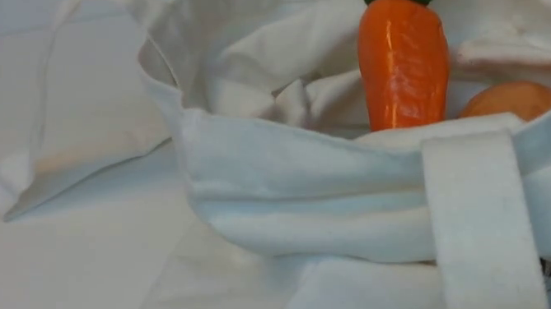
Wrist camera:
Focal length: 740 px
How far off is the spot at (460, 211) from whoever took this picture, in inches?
7.6 in

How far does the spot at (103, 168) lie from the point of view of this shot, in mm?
419 mm

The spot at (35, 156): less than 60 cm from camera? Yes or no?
Yes

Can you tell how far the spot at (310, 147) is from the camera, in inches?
8.8 in

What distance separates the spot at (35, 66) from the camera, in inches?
21.2 in

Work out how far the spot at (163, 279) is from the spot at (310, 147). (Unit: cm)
14.0 cm

